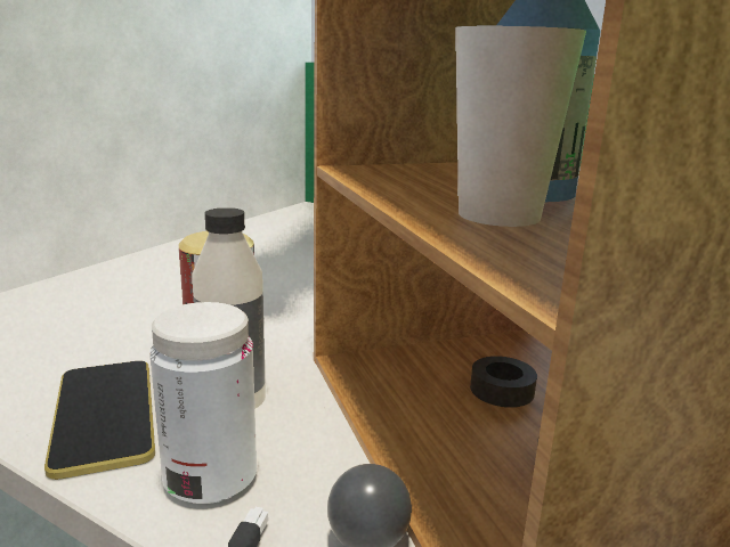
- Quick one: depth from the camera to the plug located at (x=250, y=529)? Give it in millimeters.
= 361
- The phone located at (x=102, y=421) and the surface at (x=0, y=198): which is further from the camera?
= surface at (x=0, y=198)
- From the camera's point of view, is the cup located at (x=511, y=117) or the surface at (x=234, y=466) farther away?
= surface at (x=234, y=466)
